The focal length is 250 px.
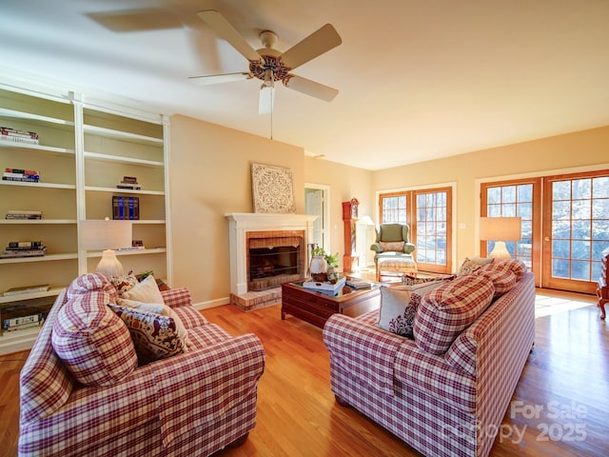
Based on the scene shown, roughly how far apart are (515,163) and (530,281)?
3357mm

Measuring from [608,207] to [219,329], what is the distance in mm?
5545

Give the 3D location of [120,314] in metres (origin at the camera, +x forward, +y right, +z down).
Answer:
(1.18, -0.86, 0.40)

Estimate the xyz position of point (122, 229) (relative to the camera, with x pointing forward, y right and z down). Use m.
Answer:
(2.26, -1.64, 0.01)

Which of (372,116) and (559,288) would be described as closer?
(372,116)

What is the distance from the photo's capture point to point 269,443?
140cm

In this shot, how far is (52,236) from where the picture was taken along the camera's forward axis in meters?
2.67

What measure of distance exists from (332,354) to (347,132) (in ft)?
10.6

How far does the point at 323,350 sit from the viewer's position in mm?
2361

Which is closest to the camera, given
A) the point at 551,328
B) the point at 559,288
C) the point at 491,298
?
the point at 491,298

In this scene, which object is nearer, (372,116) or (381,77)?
(381,77)

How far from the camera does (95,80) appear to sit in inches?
97.5

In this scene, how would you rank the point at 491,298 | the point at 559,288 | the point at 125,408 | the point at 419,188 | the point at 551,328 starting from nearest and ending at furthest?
the point at 125,408 < the point at 491,298 < the point at 551,328 < the point at 559,288 < the point at 419,188

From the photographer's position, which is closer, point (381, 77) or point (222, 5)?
point (222, 5)

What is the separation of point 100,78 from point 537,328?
525cm

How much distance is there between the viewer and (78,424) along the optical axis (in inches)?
35.0

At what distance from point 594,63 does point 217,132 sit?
4.03m

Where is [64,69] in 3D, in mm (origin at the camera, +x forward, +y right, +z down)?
(2301, -2195, -1447)

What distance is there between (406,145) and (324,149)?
147 centimetres

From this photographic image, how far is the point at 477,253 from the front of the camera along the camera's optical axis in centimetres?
495

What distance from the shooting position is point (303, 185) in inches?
184

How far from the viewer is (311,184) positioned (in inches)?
211

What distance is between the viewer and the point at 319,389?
6.01 ft
